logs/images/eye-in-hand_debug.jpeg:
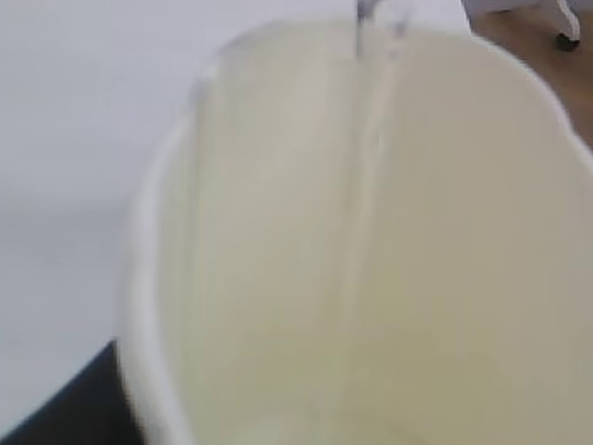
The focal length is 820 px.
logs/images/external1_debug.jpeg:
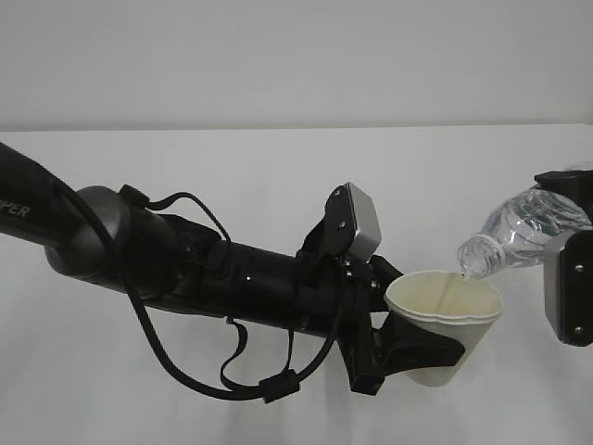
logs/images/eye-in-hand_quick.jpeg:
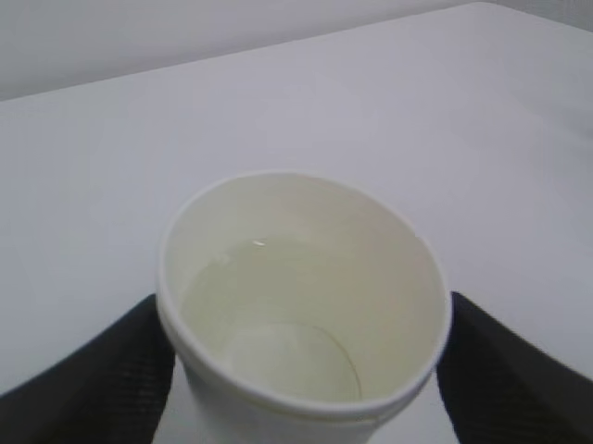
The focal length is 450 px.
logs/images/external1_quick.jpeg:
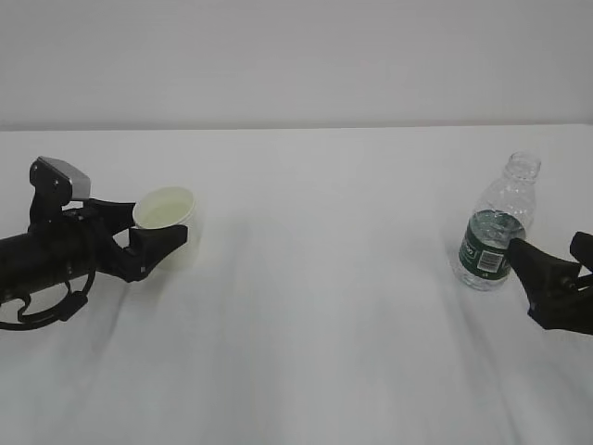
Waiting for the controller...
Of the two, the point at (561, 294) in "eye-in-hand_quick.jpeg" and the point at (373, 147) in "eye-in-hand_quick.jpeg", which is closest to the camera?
the point at (561, 294) in "eye-in-hand_quick.jpeg"

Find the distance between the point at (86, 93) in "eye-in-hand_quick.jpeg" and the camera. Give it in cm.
35.3 cm

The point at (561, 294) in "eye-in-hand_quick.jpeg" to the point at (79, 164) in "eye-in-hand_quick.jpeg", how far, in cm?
28.3 cm

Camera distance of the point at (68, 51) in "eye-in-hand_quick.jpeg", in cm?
35.2 cm

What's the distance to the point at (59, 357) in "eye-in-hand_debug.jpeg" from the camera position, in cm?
24.9 cm

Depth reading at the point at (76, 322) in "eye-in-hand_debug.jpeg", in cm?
25.9 cm

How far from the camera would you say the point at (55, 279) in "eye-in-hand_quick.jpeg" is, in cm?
21.2 cm

